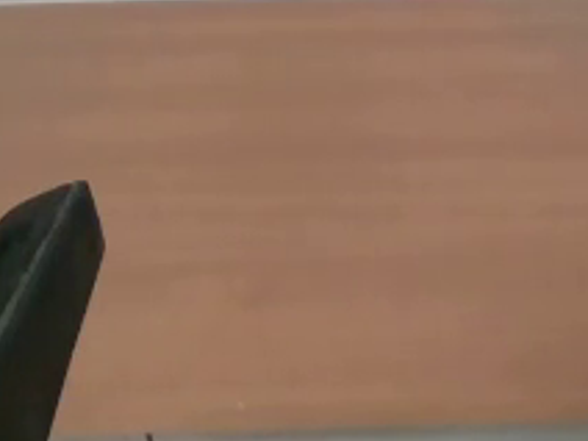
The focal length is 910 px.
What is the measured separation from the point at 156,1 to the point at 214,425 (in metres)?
0.589

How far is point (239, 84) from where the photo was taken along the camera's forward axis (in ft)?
2.402

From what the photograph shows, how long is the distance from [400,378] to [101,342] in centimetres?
15.5

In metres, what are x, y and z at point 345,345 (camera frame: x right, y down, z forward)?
(0.026, 0.063, 0.457)

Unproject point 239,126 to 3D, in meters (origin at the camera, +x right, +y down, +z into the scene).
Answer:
(-0.039, -0.068, 0.670)

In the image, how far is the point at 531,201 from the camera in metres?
0.559

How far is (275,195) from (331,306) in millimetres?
123

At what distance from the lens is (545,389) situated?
42.0cm

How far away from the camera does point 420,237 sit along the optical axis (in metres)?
0.535

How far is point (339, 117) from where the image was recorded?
673 millimetres

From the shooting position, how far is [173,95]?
724 mm

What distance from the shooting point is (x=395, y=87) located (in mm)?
711

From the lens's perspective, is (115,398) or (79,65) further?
(79,65)

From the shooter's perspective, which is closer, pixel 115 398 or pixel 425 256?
pixel 115 398

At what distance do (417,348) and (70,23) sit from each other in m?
0.556

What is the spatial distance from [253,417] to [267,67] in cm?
39.7

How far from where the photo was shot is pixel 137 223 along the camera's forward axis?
568 millimetres

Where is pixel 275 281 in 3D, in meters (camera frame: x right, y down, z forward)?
(-0.010, 0.034, 0.507)

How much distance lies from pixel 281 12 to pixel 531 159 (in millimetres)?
354

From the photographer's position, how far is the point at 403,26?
0.822m

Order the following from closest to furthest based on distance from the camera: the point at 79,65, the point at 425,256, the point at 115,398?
the point at 115,398 → the point at 425,256 → the point at 79,65

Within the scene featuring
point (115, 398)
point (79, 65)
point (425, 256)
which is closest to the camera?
point (115, 398)
